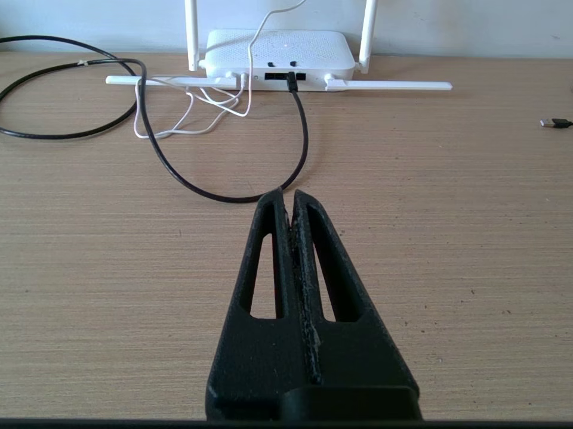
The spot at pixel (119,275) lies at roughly 32.0 centimeters from the camera.
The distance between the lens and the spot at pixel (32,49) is 58.9 centimeters.
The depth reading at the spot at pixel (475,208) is 40.6 centimeters.
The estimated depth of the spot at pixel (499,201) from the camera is 41.6 centimeters.
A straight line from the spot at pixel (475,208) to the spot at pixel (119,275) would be 34.6 centimeters long.
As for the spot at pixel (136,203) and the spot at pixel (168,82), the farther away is the spot at pixel (168,82).
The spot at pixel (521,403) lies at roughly 28.5 centimeters from the camera.
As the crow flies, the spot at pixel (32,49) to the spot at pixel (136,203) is 41.8 centimeters.
